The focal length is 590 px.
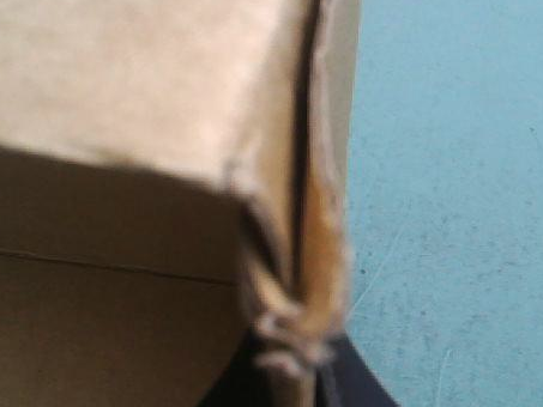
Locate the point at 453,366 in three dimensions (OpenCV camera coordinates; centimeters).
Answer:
(7.5, 6.8, 24.4)

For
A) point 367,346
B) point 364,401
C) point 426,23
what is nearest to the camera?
point 364,401

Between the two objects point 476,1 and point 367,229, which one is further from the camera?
point 476,1

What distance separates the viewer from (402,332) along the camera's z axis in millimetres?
252

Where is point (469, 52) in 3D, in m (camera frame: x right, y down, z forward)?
(0.109, -0.084, 0.327)

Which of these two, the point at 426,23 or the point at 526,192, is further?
the point at 426,23

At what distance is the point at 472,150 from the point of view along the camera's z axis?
0.969 ft

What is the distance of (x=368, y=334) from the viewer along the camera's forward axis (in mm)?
252

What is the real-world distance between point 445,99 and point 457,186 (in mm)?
53

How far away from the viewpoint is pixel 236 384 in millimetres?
92

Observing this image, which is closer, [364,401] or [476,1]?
[364,401]

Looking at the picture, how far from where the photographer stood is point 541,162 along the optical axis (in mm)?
291

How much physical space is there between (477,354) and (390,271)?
0.050m

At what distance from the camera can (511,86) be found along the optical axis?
314mm

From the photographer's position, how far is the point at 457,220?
10.89 inches

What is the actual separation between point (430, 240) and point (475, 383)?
66mm

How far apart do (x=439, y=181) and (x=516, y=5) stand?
13.4 centimetres

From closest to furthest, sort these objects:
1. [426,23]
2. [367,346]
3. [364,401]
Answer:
[364,401]
[367,346]
[426,23]

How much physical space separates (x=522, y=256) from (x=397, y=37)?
142 mm

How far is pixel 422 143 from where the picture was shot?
0.979 feet

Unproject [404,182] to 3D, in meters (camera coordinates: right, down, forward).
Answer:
(0.065, -0.010, 0.288)

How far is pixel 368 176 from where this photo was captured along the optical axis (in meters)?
0.290

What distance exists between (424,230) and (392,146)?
49 mm
